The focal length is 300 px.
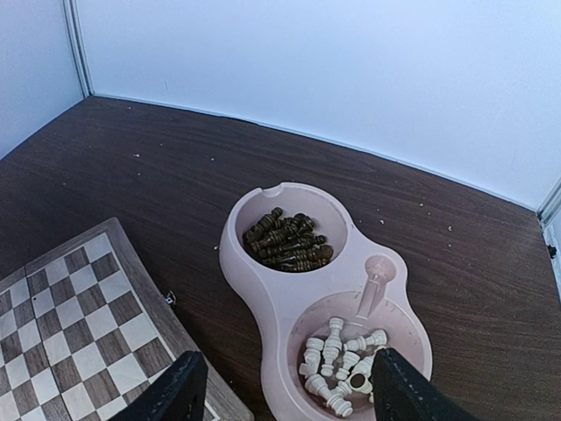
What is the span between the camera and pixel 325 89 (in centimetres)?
50.0

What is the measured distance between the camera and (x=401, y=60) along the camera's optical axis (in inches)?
16.49

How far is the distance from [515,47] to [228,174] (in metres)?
0.511

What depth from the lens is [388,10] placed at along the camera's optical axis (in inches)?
14.75

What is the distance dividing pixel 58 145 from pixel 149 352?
50.8cm

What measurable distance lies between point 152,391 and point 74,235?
1.224 ft

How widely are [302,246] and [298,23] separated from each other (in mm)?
368

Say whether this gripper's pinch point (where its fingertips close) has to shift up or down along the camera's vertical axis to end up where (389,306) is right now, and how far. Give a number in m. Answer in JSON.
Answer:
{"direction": "down", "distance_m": 0.038}

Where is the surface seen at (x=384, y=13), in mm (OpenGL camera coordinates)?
(156, 304, -380)

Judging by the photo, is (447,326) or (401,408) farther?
(447,326)

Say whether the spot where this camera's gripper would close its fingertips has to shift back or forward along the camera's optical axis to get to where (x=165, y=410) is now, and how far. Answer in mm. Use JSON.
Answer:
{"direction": "back", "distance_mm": 34}

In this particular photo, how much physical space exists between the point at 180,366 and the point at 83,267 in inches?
11.15

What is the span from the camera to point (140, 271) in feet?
0.943

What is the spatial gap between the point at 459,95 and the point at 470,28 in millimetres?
117

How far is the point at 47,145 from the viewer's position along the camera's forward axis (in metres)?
0.488

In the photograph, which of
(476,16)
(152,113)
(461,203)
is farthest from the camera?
(152,113)

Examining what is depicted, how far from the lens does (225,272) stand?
314mm

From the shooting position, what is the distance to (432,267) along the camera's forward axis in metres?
0.347

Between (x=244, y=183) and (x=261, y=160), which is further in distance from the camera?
(x=261, y=160)

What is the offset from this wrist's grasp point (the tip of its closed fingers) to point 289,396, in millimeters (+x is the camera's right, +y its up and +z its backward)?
(2, -87, -102)

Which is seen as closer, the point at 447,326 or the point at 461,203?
the point at 447,326

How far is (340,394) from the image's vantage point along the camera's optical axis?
21.6cm

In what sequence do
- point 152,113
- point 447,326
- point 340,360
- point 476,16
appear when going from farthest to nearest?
point 152,113 → point 476,16 → point 447,326 → point 340,360

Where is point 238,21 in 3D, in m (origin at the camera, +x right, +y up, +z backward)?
(-0.083, 0.338, -0.463)

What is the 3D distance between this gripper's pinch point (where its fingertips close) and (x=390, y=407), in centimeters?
3.7

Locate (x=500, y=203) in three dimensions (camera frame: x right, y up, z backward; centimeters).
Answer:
(40.4, 1.0, -45.6)

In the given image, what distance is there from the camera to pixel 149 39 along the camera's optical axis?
53.5cm
